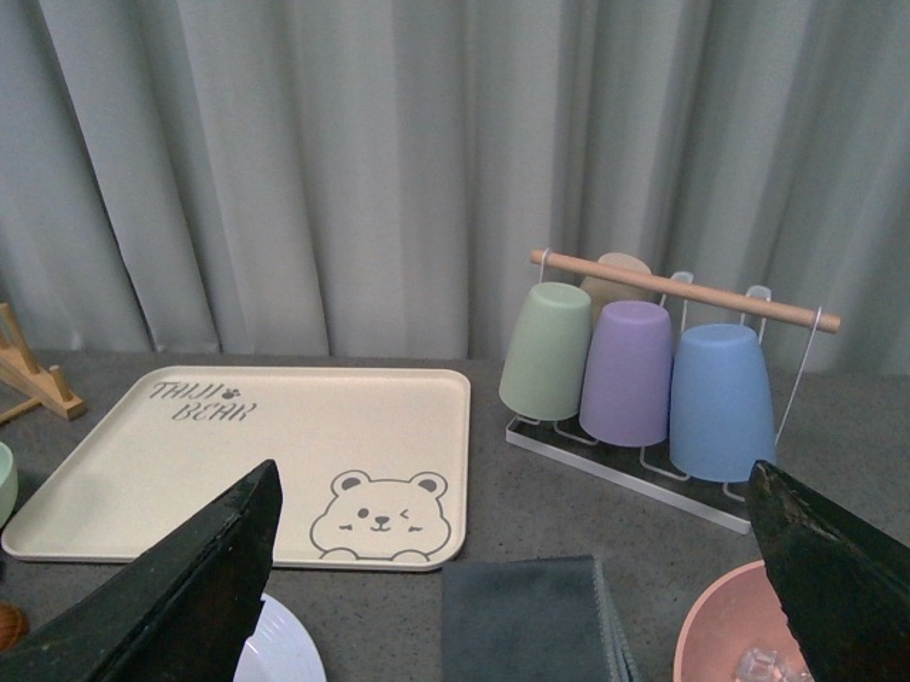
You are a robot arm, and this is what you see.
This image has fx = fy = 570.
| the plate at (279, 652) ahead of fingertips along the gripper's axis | 5.2 inches |
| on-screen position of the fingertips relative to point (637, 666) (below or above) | above |
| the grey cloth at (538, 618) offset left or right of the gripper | 1.9 inches to the right |
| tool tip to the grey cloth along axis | 6.5 inches |
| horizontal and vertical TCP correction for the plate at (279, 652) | 4.6 inches to the left; 10.6 inches down |
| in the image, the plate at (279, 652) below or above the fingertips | below |
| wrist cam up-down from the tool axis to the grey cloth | 11.2 inches down |
